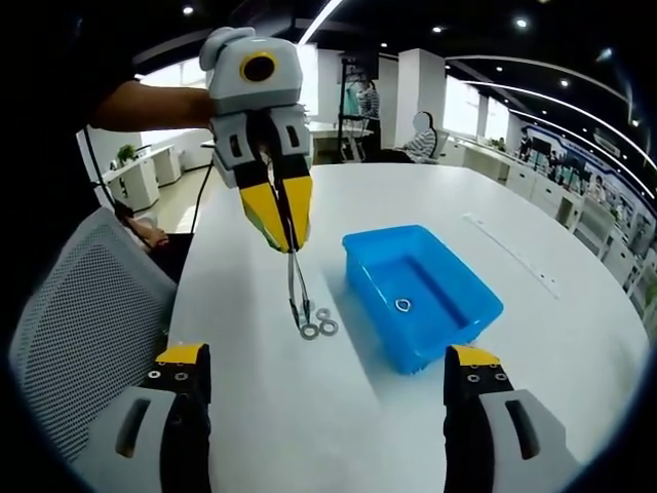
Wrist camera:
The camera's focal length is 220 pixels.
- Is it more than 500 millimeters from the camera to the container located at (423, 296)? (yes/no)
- no
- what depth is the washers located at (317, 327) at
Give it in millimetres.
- 214 millimeters
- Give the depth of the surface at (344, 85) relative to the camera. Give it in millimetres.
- 1471 millimeters
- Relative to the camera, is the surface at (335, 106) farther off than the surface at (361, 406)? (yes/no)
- yes
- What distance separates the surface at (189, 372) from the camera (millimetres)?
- 69 millimeters
